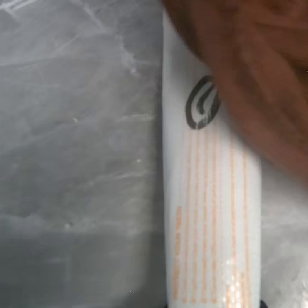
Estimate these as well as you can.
Operator: Quick one: depth of the toothpaste tube at (210, 195) in millimetres?
Robot: 83 mm
Operator: Quick one: depth of the spot at pixel (73, 30) in millimetres?
Robot: 135 mm
Operator: Quick one: depth of the spot at pixel (79, 27) in millimetres?
Robot: 135 mm
Operator: Quick one: depth of the spot at pixel (140, 104) in millimetres?
Robot: 120 mm
Operator: Quick one: depth of the spot at pixel (118, 187) in millimetres?
Robot: 113 mm
Operator: Quick one: depth of the spot at pixel (114, 219) in millimetres?
Robot: 110 mm
